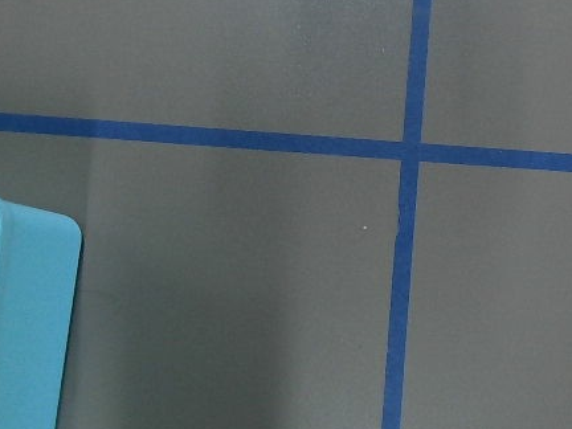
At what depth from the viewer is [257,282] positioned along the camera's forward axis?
34.0cm

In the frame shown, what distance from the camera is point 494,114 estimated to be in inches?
13.08

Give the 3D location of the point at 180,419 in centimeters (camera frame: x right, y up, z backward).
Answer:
(-5.7, -11.2, -34.2)

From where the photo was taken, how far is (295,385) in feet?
1.107

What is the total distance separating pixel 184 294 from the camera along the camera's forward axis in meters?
0.343

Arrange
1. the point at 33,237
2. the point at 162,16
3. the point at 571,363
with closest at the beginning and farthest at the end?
the point at 33,237 → the point at 571,363 → the point at 162,16

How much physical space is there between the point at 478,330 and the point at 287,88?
17.1 cm

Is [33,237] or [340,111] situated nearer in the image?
[33,237]

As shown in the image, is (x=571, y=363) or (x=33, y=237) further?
(x=571, y=363)

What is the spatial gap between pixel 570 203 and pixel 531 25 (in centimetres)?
10.2

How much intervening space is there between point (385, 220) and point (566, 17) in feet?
0.502

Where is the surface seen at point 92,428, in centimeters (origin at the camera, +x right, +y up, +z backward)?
(-10.5, -11.7, -34.5)

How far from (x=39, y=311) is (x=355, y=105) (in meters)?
0.192

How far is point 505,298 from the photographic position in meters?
0.330

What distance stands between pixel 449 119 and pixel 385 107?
36mm

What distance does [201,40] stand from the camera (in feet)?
1.135

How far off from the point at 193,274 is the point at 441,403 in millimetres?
153

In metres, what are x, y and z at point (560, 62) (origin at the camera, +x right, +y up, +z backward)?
(0.154, 0.085, -0.330)

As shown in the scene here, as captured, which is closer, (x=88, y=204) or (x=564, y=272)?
(x=564, y=272)

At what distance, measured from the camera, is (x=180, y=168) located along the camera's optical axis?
1.133 feet

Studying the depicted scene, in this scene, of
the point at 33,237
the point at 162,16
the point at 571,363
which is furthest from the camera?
the point at 162,16

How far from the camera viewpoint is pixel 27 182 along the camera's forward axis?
35.2 centimetres

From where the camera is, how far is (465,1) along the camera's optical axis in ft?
1.099
